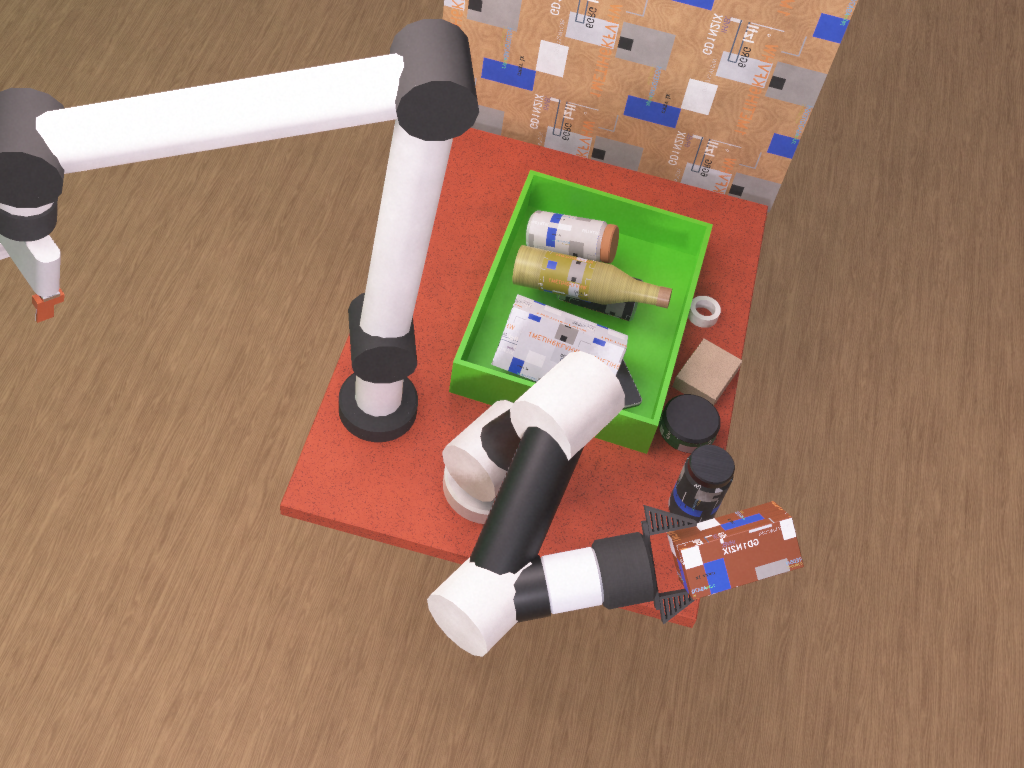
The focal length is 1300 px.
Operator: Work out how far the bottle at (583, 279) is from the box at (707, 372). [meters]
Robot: 0.2 meters
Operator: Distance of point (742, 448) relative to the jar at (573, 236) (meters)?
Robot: 1.2 meters
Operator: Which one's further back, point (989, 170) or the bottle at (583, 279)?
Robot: Point (989, 170)
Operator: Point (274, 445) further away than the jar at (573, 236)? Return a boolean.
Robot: True
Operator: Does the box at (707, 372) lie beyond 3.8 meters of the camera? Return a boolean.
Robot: False
